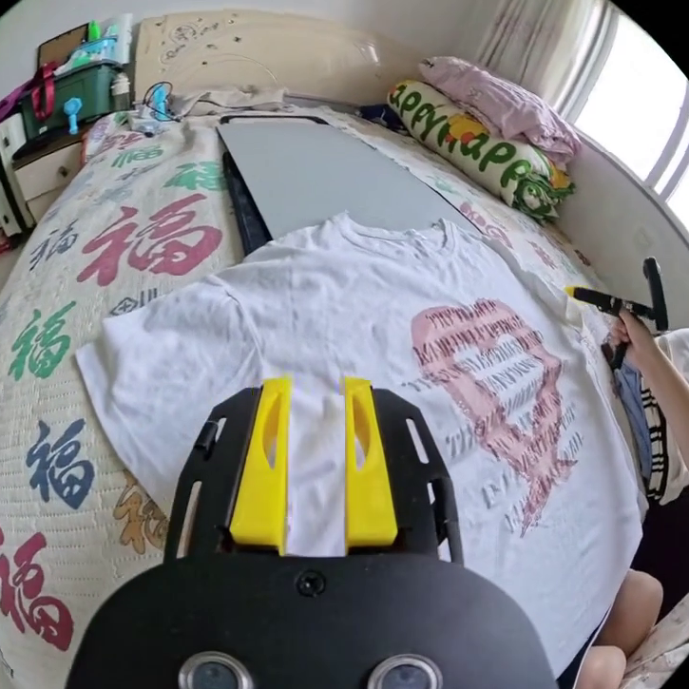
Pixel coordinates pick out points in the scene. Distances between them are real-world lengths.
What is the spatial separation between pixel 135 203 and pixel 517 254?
42.51 inches

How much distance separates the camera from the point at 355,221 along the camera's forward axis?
50.9 centimetres

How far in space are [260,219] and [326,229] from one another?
12.8 centimetres

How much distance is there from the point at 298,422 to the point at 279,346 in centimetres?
9.5

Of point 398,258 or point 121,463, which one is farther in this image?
point 398,258

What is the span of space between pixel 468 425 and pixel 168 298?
0.423m

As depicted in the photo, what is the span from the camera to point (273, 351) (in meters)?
0.300

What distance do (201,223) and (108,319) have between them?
27.4cm

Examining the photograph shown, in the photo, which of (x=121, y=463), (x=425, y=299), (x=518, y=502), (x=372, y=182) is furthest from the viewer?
(x=372, y=182)

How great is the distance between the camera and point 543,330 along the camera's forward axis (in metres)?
0.492

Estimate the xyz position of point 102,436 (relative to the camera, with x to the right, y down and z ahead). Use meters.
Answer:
(-0.259, 0.092, 0.199)

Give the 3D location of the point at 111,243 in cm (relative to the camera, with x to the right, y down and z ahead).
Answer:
(-43.0, -20.7, 36.7)

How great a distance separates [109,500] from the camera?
16.7cm

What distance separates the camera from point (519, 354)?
0.414 meters

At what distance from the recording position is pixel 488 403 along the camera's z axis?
0.335 metres

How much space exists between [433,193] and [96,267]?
0.905 m

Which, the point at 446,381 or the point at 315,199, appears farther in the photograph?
the point at 315,199

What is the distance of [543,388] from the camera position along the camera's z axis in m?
0.389

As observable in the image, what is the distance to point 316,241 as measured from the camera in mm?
419

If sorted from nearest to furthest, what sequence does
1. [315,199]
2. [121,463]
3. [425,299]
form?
1. [121,463]
2. [425,299]
3. [315,199]

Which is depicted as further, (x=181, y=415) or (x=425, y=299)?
(x=425, y=299)

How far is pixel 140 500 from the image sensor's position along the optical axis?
17.9cm

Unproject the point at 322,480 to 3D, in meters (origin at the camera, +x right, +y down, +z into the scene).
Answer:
(-0.019, 0.128, 0.231)
